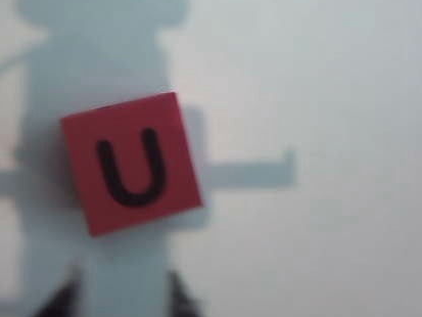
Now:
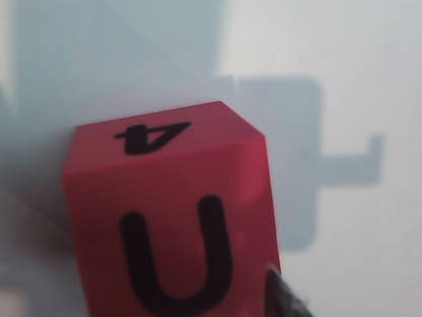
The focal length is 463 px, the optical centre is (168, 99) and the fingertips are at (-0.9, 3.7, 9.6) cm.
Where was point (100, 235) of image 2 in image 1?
[84, 154]
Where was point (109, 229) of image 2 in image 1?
[89, 150]
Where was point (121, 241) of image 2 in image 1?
[97, 158]
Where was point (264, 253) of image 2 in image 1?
[183, 163]
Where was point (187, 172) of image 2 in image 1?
[133, 114]
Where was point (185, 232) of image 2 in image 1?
[134, 150]
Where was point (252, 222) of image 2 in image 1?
[174, 144]
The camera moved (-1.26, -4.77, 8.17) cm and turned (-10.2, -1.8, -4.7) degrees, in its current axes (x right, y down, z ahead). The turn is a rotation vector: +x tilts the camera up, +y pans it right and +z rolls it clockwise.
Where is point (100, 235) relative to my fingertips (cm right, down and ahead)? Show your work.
Same point in image 1: (84, 154)
Lens distortion: small
With the camera's turn undone = (84, 154) rotated by (10.2, 1.8, 4.7) degrees = (98, 65)
Parallax in y = 65 − 235 = -170 px
Pixels from centre = 65 − 99 = -34 px
Depth = (focal length × move down − pixels from centre × move ahead) ÷ parallax = (463 × (-4.77) − (-34) × 8.17) ÷ (-170) = (-2208.51 − (-277.78)) ÷ (-170) = -1930.73 ÷ (-170) = 11.4 cm
Right of the camera = (x − centre x) × depth ÷ focal length = (100 − 168) × 11.4 ÷ 463 = -1.7 cm
Down from the camera = (y − centre y) × depth ÷ focal length = (235 − 99) × 11.4 ÷ 463 = 3.3 cm
Offset = (right, down, depth) − fingertips = (-1.7, 3.3, 11.4) − (-0.9, 3.7, 9.6) = (-0.8, -0.4, 1.8) cm
Between the fingers? no
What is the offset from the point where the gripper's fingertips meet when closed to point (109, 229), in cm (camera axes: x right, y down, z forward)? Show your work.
Same point in image 1: (89, 150)
Lens distortion: small
With the camera's turn undone = (89, 150) rotated by (10.2, 1.8, 4.7) degrees = (104, 61)
Parallax in y = 61 − 229 = -168 px
Pixels from centre = 61 − 99 = -38 px
Depth = (focal length × move down − pixels from centre × move ahead) ÷ parallax = (463 × (-4.77) − (-38) × 8.17) ÷ (-168) = (-2208.51 − (-310.46)) ÷ (-168) = -1898.05 ÷ (-168) = 11.3 cm
Right of the camera = (x − centre x) × depth ÷ focal length = (109 − 168) × 11.3 ÷ 463 = -1.4 cm
Down from the camera = (y − centre y) × depth ÷ focal length = (229 − 99) × 11.3 ÷ 463 = 3.2 cm
Offset = (right, down, depth) − fingertips = (-1.4, 3.2, 11.3) − (-0.9, 3.7, 9.6) = (-0.5, -0.5, 1.7) cm
Between the fingers? no
